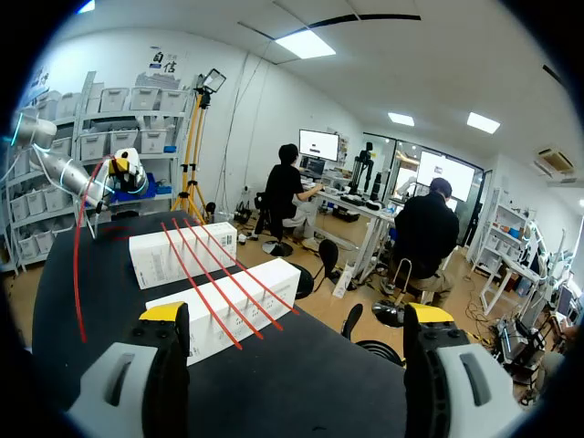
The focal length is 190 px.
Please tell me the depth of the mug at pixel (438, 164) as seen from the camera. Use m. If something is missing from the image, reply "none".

none

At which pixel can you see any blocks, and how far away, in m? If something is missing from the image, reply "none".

(224, 306), 0.24 metres

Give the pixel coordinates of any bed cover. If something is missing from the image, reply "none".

none

